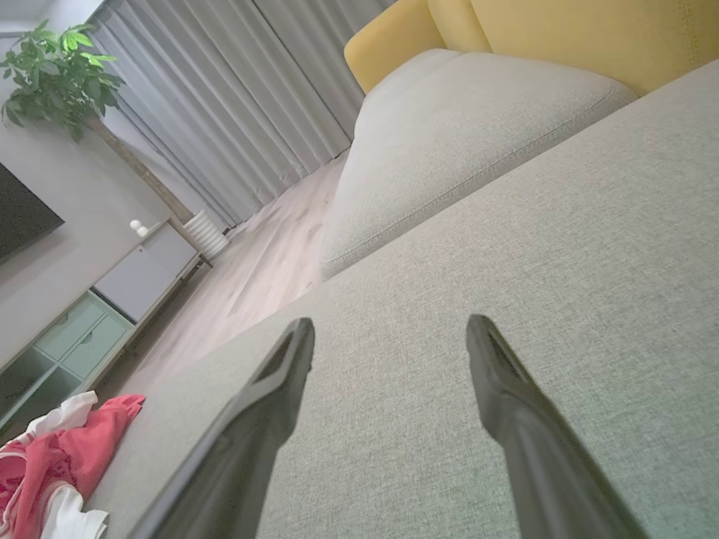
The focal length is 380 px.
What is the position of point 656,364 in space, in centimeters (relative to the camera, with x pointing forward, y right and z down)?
(15.4, 13.0, 4.1)

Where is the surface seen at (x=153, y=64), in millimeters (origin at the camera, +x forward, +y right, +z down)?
(3484, -1771, -1761)

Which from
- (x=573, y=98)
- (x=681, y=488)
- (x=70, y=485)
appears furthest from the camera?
(x=573, y=98)

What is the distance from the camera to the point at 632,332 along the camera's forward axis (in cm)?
17.1

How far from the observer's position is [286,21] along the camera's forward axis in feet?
10.786

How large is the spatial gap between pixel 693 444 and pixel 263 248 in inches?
102.73

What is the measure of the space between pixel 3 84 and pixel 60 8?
3.003ft

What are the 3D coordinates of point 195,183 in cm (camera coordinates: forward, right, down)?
(399.2, -162.9, -85.7)

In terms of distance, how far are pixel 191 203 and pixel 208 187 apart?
280mm

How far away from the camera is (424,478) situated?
179mm

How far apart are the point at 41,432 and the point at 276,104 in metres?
3.588

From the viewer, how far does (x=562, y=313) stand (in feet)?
0.663

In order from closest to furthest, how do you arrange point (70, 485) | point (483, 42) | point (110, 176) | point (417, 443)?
point (417, 443)
point (70, 485)
point (483, 42)
point (110, 176)

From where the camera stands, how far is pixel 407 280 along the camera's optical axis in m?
0.327

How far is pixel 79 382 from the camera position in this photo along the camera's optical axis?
76.30 inches

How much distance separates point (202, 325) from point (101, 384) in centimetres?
95.0

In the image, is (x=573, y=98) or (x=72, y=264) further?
(x=72, y=264)

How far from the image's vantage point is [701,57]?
43.2 centimetres

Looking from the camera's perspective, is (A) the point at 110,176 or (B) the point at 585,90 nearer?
(B) the point at 585,90

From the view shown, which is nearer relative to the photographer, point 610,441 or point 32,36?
point 610,441

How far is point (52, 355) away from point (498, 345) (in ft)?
7.880

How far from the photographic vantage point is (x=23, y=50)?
9.039ft

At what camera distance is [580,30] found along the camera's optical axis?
0.623 m
